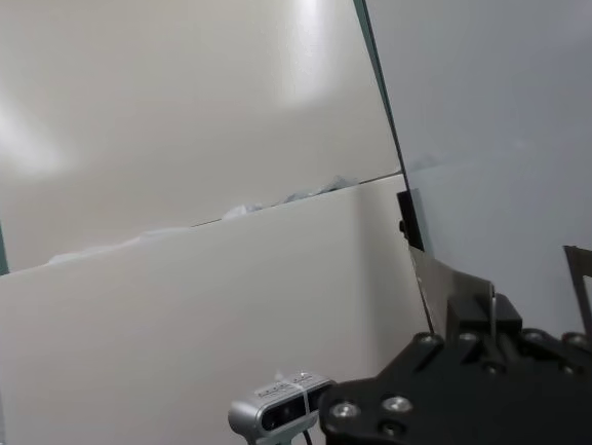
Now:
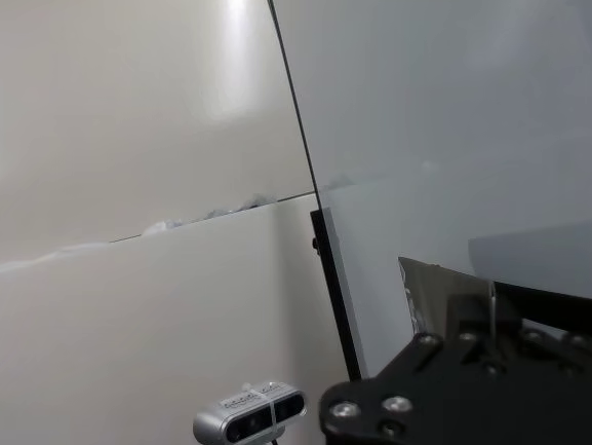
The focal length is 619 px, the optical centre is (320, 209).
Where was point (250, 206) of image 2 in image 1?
[331, 188]
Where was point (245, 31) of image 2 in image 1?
[322, 8]
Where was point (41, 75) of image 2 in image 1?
[121, 62]
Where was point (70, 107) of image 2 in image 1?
[150, 93]
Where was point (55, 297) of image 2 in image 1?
[140, 282]
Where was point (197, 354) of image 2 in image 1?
[280, 340]
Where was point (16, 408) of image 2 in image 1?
[105, 391]
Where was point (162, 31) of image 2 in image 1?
[238, 12]
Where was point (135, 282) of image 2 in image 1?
[217, 266]
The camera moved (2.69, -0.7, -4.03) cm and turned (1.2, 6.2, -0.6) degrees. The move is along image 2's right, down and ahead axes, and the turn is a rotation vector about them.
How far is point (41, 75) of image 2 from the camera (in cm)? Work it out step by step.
In image 1: (121, 62)
Lens distortion: small
With the camera's turn undone = (121, 62) rotated by (-1.2, -6.2, 0.6) degrees = (47, 67)
Parallax in y = 67 - 75 = -8 px, too small to triangulate
Depth ≈ 127.2 cm
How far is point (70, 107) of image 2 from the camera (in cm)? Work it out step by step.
In image 1: (150, 93)
Lens distortion: small
With the camera's turn undone = (150, 93) rotated by (-1.2, -6.2, 0.6) degrees = (77, 100)
Parallax in x = 77 - 70 = 7 px, too small to triangulate
Depth ≈ 125.9 cm
